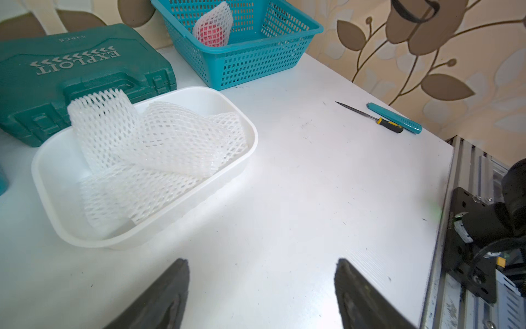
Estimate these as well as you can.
Q: Is the green tool case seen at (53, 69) inside 0.61 m of the manipulator's finger tips?
A: yes
Q: How far must the fingertips go to be at the white rectangular plastic tub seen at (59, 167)? Use m.
A: It's 0.279 m.
